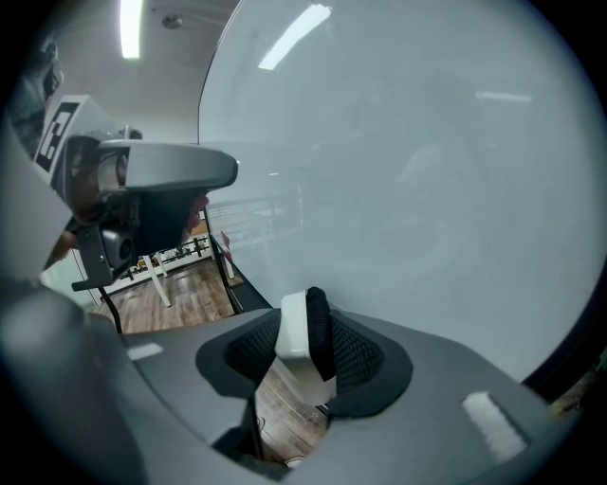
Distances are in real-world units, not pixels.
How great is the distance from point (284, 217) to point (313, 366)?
15.1 cm

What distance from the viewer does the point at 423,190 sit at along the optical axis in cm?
6.3

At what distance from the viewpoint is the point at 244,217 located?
0.276 metres

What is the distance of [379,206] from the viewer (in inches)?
3.34

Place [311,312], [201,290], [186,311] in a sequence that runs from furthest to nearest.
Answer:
[201,290], [186,311], [311,312]

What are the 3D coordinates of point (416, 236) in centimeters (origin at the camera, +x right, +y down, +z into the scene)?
(6.5, -0.2, 7.2)

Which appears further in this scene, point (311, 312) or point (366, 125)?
point (311, 312)

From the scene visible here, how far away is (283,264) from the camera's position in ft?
0.662

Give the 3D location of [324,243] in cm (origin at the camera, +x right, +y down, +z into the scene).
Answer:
(1.8, 0.3, 13.0)

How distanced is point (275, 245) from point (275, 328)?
12.3 cm

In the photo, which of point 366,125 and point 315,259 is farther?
point 315,259

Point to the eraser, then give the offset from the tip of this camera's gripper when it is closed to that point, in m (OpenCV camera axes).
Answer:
[294, 326], offset (-0.001, 0.012, -0.008)

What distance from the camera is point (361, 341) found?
0.217 ft

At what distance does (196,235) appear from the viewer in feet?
4.507

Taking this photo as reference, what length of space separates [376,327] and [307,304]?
0.053 metres

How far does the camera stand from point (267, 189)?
18.3cm

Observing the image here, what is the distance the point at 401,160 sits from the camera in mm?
66

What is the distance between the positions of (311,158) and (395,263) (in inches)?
4.22
